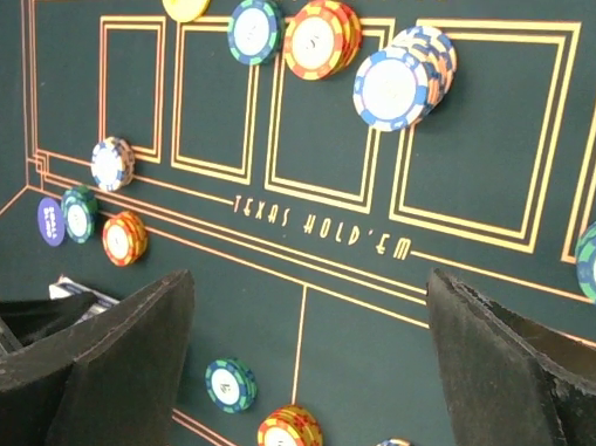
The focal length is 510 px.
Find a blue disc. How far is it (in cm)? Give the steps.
Pixel: (50, 221)
Edge pixels: (45, 197), (55, 246)
Apparent size = √((55 − 45)² + (246 − 197)²) = 50 px
Actual size ≈ 4.9 cm
Distance = focal length × actual size ÷ apparent size = 510 × 4.9 ÷ 50 = 50.0 cm
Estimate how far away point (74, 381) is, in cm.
7.5
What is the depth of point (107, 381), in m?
0.087
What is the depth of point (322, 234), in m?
0.317
